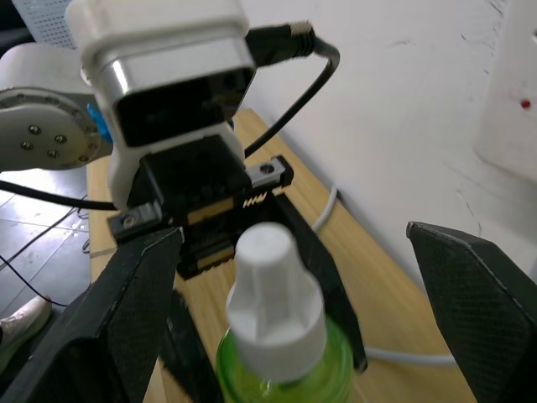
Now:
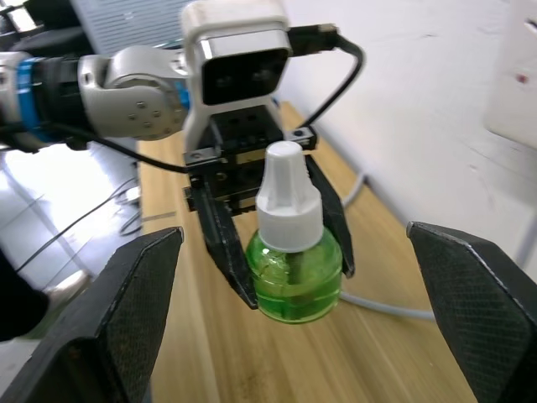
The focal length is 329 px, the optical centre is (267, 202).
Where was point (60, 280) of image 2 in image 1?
[17, 307]
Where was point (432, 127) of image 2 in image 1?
[409, 143]
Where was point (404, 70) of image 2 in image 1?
[374, 78]
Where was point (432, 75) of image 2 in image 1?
[407, 85]
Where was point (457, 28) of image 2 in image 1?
[435, 34]
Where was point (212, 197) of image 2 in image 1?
hidden
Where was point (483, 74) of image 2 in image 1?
[467, 87]
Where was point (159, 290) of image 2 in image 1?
on the gripper
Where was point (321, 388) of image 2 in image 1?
out of view
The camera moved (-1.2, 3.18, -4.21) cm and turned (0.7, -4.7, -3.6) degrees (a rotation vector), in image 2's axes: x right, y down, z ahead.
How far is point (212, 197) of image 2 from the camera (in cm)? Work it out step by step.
In image 1: hidden, so can't triangulate
Estimated depth ≈ 17.9 cm
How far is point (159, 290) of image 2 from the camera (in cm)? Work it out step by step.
In image 1: it moves with the camera, so can't triangulate
Estimated depth ≈ 8.3 cm
